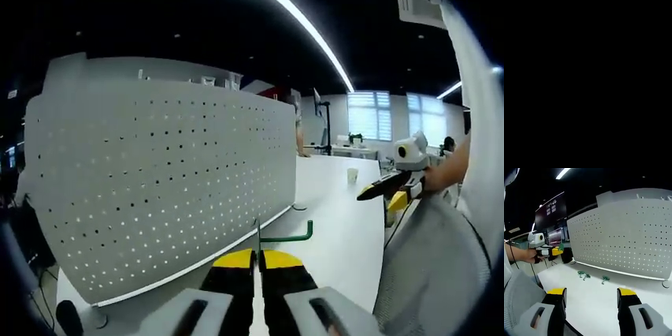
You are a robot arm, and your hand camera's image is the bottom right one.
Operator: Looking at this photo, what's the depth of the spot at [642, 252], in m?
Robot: I'd estimate 0.267 metres.
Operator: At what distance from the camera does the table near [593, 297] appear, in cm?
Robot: It's roughly 25.6 centimetres from the lens.
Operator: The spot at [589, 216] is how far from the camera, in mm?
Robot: The depth is 405 millimetres.
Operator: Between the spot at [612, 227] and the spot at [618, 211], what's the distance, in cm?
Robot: ~9.1 centimetres
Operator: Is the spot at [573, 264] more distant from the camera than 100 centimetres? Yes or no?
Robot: No
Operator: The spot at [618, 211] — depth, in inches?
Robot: Depth: 11.2 inches.
